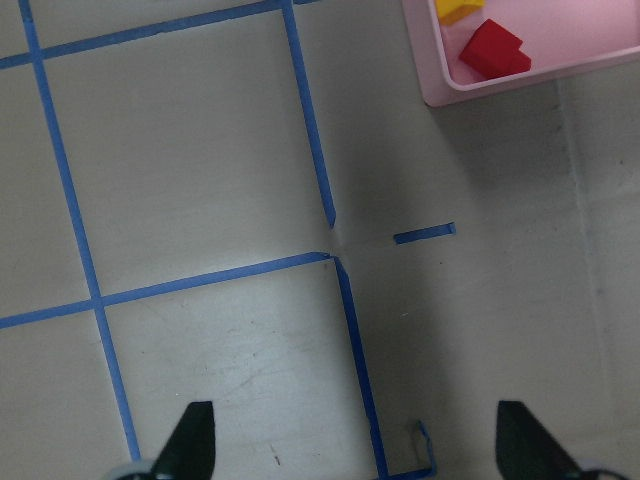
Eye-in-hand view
If I'm looking through this camera, how far away is the spot at pixel (200, 67)?
Seen from the camera, the spot at pixel (200, 67) lies at a depth of 43.8 cm.
How far is the spot at pixel (17, 450) from where the picture was taken?
In camera coordinates, the spot at pixel (17, 450) has a depth of 46.5 cm.
What's the distance between the spot at pixel (17, 450) and the spot at pixel (579, 233)?
The estimated distance from the spot at pixel (579, 233) to the spot at pixel (17, 450) is 60.0 cm.
depth of the spot at pixel (144, 30)
The camera is separated from the spot at pixel (144, 30) by 43.5 cm.
Please tell me the depth of the spot at pixel (487, 463) as seen from the camera.
The spot at pixel (487, 463) sits 47.0 cm from the camera.
Could you work out the distance between the spot at pixel (12, 98) and the spot at pixel (200, 67)?
The direct distance between the spot at pixel (12, 98) and the spot at pixel (200, 67) works out to 18.2 cm.
distance camera the spot at pixel (579, 233)
The distance from the camera to the spot at pixel (579, 233) is 45.2 cm.
